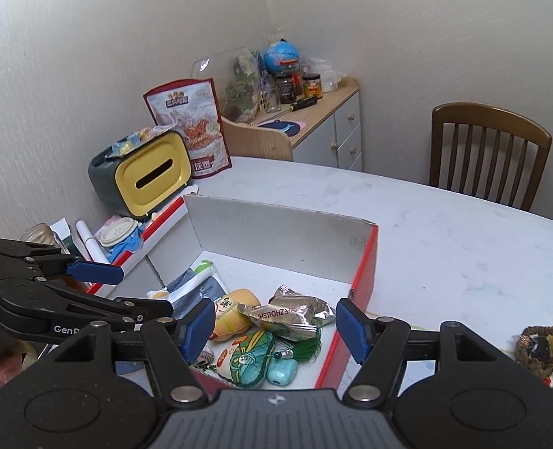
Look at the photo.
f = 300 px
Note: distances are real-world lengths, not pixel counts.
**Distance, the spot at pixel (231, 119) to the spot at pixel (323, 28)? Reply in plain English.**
The distance from the spot at pixel (231, 119) to the spot at pixel (323, 28) is 22.6 inches.

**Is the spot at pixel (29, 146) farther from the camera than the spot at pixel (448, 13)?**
No

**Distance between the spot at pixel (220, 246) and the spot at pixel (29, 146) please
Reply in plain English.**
The spot at pixel (29, 146) lies at a distance from the spot at pixel (220, 246) of about 18.5 inches.

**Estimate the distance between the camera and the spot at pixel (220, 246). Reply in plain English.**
From the viewpoint of this photo, the spot at pixel (220, 246) is 18.1 inches away.

